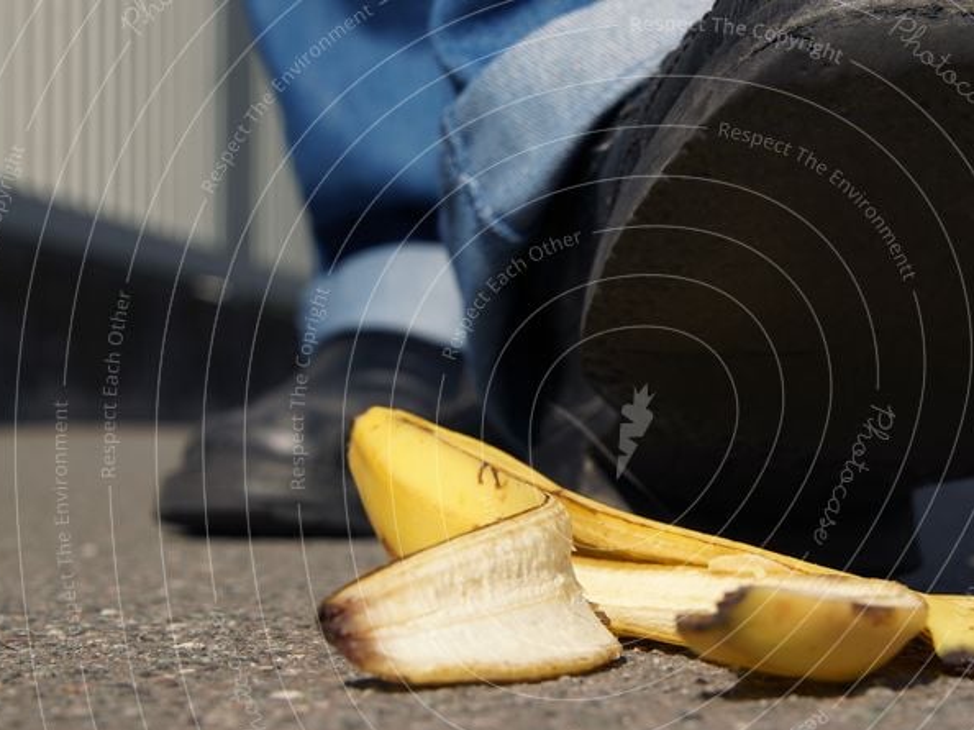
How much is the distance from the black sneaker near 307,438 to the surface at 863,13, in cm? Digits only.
40.3
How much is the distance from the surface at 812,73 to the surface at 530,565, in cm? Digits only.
16.4
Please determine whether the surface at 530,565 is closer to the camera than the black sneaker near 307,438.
yes
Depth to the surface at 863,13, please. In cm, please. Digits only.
61.0
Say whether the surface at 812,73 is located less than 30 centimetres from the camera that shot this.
no
